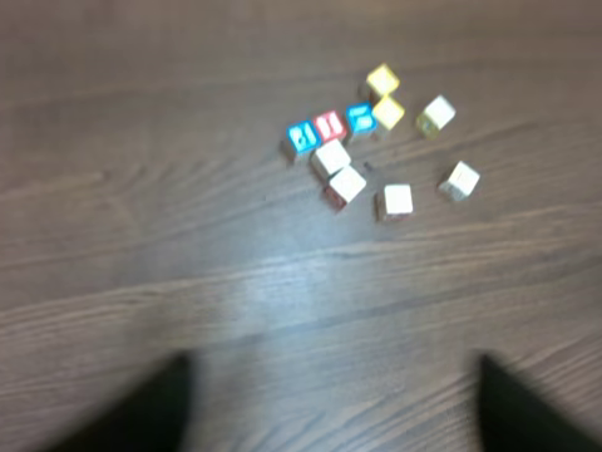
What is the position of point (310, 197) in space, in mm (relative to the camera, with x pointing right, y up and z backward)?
(11, 32, -458)

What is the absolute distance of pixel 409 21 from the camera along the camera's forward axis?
1.753 feet

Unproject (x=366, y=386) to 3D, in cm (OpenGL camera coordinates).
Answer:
(6.9, -16.8, -42.2)

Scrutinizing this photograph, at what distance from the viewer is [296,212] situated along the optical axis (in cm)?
45.1

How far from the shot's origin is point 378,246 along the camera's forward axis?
18.01 inches

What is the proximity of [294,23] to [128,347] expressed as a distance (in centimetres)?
41.3

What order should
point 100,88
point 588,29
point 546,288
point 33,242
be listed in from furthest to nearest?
1. point 588,29
2. point 546,288
3. point 100,88
4. point 33,242

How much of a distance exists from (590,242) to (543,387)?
0.648 ft

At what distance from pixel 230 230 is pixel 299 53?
235mm

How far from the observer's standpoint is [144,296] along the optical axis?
1.341ft

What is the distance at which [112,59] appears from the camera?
45.9cm

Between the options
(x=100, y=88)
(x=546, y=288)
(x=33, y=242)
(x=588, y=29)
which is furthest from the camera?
(x=588, y=29)

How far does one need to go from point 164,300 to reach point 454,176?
0.341 metres

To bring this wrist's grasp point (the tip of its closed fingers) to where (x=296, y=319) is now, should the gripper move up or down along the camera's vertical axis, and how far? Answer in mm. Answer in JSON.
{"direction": "down", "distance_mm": 63}

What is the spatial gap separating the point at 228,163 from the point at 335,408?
0.281 m

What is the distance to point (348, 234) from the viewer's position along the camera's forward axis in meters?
0.456

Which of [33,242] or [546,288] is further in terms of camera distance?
[546,288]

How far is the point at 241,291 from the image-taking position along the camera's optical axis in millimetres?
424

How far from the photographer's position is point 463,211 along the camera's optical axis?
19.06 inches

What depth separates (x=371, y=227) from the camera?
461 mm

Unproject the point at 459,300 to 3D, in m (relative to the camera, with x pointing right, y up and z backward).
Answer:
(0.183, -0.086, -0.458)

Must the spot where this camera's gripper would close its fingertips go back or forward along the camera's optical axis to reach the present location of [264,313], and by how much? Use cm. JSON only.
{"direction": "forward", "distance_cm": 32.8}

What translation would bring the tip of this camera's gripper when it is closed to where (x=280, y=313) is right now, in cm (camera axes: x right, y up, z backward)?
(-2.6, -5.6, -33.0)

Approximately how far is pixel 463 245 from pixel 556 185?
0.549 ft

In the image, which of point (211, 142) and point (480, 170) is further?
point (480, 170)

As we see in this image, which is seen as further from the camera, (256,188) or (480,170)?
(480,170)

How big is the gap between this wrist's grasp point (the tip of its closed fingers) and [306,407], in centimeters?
34.7
